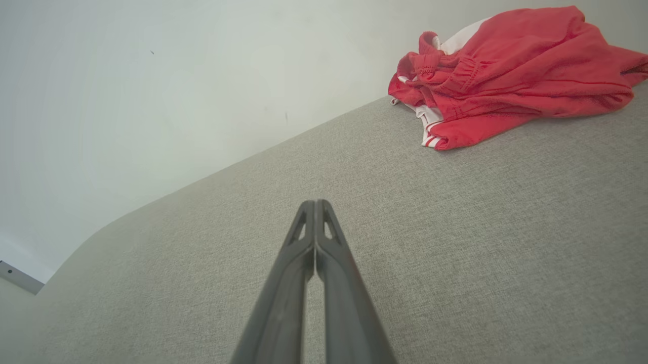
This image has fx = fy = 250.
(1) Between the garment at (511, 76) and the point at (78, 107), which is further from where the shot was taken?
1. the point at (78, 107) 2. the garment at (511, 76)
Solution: 1
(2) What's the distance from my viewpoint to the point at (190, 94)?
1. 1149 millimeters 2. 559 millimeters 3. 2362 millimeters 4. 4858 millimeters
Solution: 2
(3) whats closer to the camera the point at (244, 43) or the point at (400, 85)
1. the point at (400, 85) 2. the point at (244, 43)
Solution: 1
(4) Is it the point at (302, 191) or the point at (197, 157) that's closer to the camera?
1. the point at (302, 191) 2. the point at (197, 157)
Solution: 1
